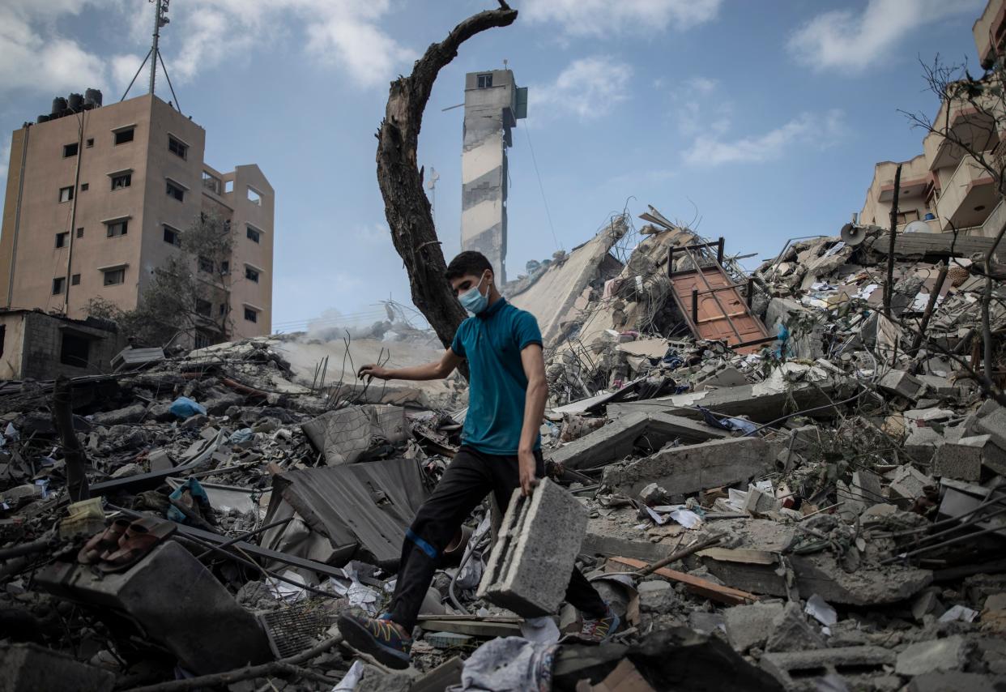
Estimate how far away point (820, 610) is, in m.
3.07
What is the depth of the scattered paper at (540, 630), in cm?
258.8
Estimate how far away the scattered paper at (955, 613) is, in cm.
283.0
